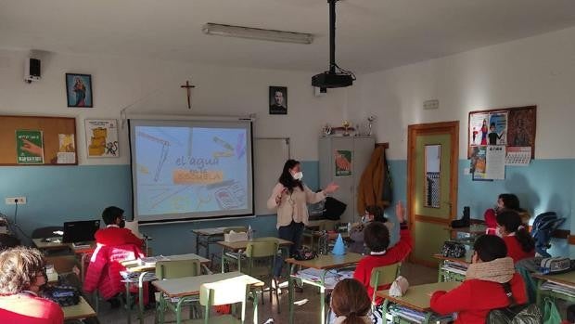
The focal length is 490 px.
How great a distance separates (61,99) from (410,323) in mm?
5116

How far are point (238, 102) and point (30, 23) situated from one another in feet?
10.3

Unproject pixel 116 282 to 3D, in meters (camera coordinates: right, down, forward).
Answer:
(-1.64, 1.16, 4.66)

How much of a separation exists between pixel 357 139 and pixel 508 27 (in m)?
3.11

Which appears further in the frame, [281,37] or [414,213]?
[414,213]

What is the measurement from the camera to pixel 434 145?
22.5 ft

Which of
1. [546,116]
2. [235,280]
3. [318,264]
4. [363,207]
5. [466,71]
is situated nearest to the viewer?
[235,280]

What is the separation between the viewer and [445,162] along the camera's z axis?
21.8 feet

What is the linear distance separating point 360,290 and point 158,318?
243 cm

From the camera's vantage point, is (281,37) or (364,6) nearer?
(364,6)

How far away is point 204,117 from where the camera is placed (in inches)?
277

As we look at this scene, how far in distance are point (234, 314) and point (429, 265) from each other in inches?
158

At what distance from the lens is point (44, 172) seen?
6059 mm

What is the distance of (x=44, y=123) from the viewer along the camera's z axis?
603 centimetres

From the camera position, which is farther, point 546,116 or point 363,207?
point 363,207

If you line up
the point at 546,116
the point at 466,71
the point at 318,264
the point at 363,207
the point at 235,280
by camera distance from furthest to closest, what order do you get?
the point at 363,207 → the point at 466,71 → the point at 546,116 → the point at 318,264 → the point at 235,280

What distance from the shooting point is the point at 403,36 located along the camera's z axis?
18.0 feet

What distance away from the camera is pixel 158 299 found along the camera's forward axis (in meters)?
3.51

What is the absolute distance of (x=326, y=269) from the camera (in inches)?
158

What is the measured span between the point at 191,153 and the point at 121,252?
250 centimetres

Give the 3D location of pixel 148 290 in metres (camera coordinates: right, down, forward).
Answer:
(-1.41, 1.30, 4.95)

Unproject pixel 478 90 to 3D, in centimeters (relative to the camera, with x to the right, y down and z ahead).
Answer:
(241, -90, 614)

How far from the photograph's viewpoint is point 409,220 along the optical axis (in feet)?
23.9
